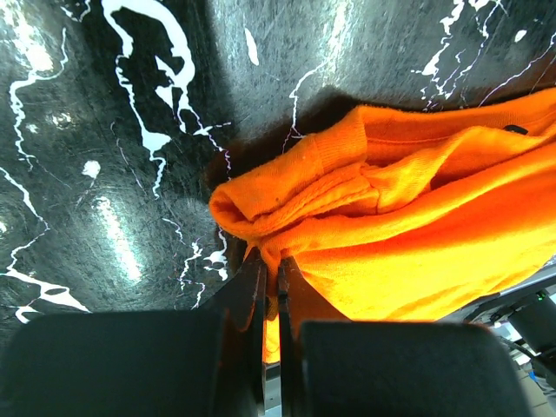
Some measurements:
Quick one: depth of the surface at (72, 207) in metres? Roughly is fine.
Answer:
Roughly 0.11m
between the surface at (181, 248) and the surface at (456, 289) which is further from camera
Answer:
The surface at (456, 289)
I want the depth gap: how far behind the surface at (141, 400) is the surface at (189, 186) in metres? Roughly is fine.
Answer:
Roughly 0.09m
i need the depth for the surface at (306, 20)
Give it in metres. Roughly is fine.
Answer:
Roughly 0.09m
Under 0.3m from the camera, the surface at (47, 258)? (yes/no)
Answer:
Yes
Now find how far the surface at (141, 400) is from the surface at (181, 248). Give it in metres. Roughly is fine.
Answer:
Roughly 0.11m
